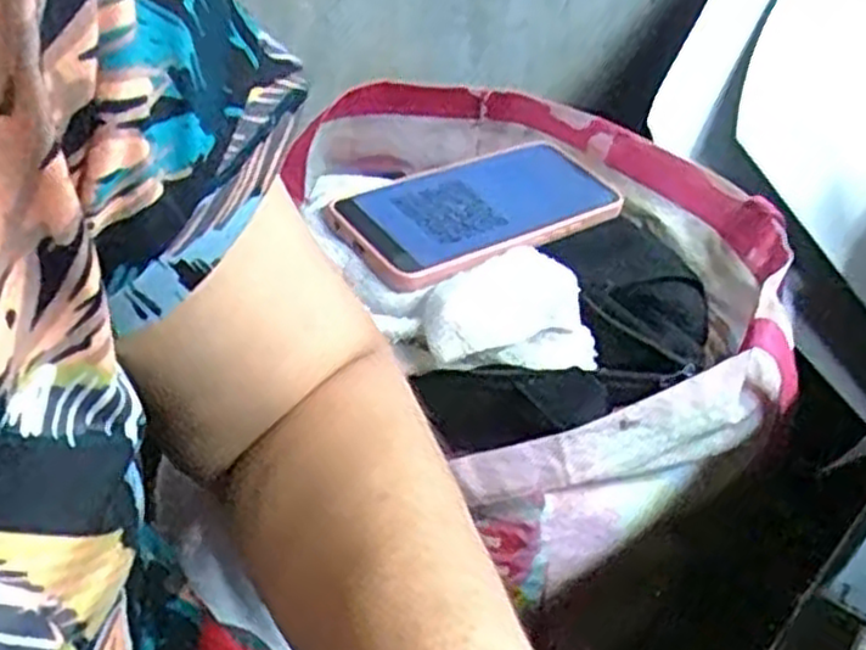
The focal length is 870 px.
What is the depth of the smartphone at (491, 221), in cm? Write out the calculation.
Opposite edges: (355, 250), (589, 170)
Real size parallel to the image plane ≈ 14.2 cm
Size in the image = √((589 − 355)² + (250 − 170)²) = 247 px
Distance from the camera = focal length × real size ÷ size in the image = 870 × 14.2 ÷ 247 = 50.0 cm
